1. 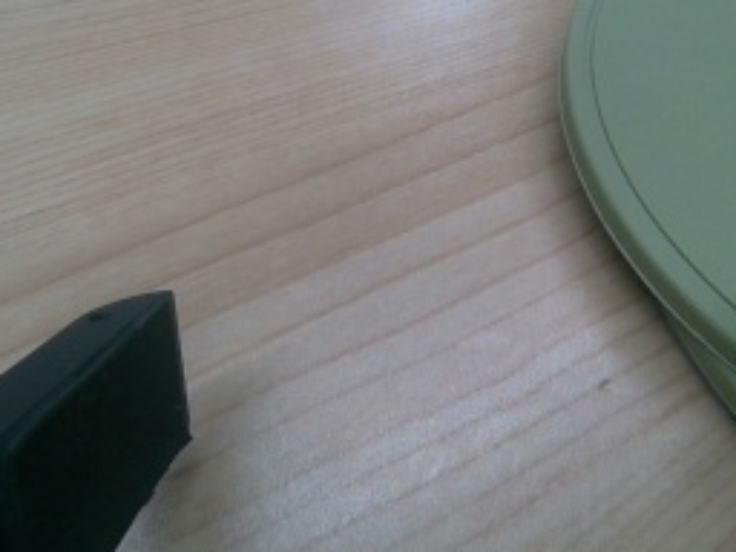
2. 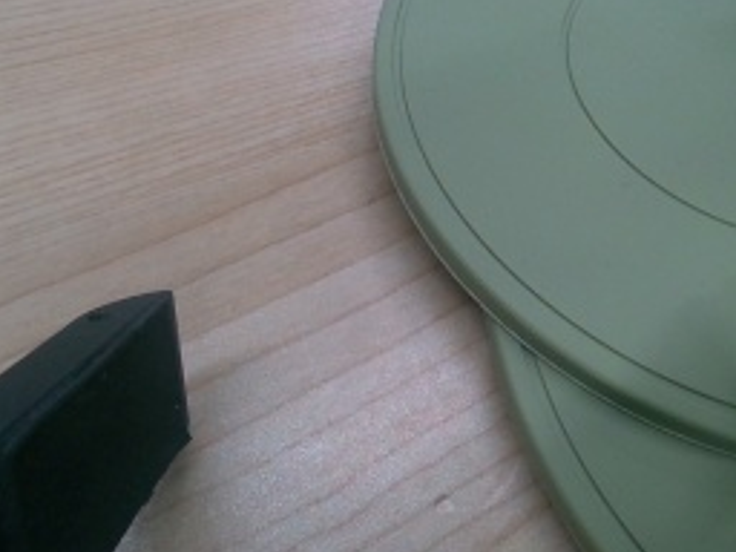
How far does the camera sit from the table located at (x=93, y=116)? 0.136 meters
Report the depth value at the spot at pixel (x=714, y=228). 0.102 meters
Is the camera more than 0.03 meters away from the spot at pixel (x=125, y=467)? yes
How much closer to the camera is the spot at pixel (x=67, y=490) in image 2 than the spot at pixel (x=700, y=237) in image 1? 0.032 meters
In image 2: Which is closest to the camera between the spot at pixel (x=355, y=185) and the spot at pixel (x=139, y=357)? the spot at pixel (x=139, y=357)
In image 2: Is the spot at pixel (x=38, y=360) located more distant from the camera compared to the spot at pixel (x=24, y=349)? no
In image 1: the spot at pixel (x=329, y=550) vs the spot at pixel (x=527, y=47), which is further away the spot at pixel (x=527, y=47)
